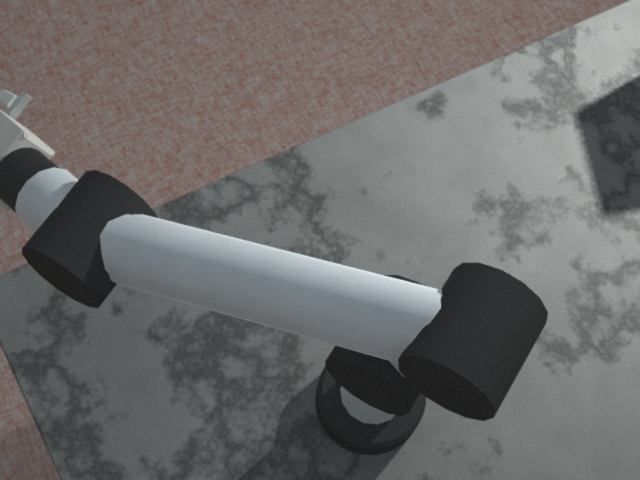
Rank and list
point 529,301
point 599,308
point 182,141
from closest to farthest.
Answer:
point 529,301 → point 599,308 → point 182,141

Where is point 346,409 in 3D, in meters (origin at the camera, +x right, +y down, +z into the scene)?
(0.024, 0.154, 0.961)

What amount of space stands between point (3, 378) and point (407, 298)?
52.82 inches

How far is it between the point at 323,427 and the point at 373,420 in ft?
0.19

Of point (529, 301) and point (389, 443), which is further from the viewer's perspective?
point (389, 443)

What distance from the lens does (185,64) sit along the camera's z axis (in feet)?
7.29

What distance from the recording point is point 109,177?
846 millimetres

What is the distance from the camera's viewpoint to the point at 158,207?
1070 millimetres

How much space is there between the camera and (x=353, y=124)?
44.40 inches

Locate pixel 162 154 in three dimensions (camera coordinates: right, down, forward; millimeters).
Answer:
(-318, -172, 2128)

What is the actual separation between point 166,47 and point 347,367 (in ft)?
5.07

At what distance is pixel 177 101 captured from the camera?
218.2 centimetres

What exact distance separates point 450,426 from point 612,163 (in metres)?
0.35

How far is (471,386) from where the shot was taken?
71.0 centimetres

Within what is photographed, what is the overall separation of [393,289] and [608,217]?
0.43 m

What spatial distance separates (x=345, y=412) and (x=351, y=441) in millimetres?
27

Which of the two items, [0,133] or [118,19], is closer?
[0,133]

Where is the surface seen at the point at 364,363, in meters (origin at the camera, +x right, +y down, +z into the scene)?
(0.034, 0.094, 0.799)

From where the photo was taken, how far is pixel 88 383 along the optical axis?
988 millimetres

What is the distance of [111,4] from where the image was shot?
2.27 m

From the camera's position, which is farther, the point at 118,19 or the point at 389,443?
the point at 118,19

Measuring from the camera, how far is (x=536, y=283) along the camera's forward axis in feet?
3.50

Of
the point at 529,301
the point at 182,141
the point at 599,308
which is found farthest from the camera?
the point at 182,141
